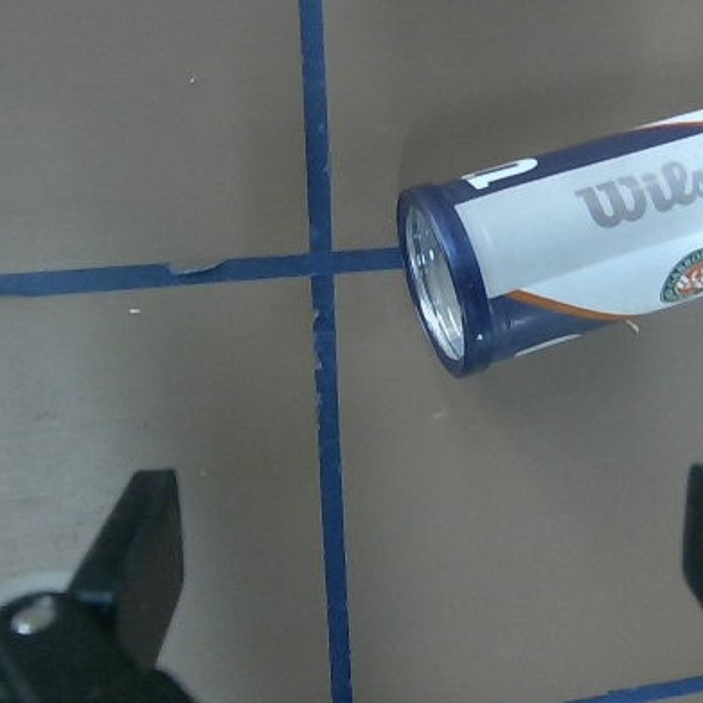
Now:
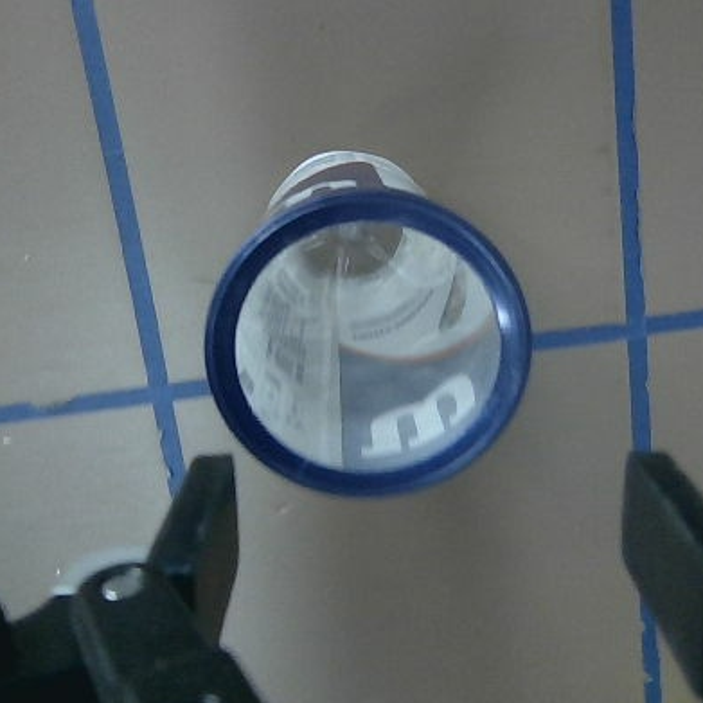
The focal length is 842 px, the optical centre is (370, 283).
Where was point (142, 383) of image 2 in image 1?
[303, 250]
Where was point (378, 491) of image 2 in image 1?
moved
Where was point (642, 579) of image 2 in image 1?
on the gripper
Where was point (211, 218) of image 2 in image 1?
[403, 65]
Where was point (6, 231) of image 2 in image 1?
[169, 53]
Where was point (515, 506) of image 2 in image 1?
[674, 419]
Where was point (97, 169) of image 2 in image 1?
out of view
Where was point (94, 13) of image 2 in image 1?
out of view
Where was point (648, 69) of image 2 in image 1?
out of view
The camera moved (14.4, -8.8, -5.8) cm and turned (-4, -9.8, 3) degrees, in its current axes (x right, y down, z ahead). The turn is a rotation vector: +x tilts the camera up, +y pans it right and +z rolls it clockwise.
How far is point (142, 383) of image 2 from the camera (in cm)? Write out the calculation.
Same point in image 1: (303, 250)
Lens distortion: small
Corrected for the turn = (303, 250) rotated by (4, 9.8, -3) degrees = (444, 190)
Shift in x = 444 - 142 = 302 px
Pixels from centre = 444 - 370 = 74 px
Depth = (focal length · move right - pixels from centre · move ahead) / shift = (842 · 14.4 - 74 · (-5.8)) / 302 = (12124.8 - (-429.2)) / 302 = 12554 / 302 = 41.6 cm
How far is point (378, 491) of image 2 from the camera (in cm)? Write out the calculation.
Same point in image 1: it moved, so can't triangulate
Depth ≈ 20.5 cm
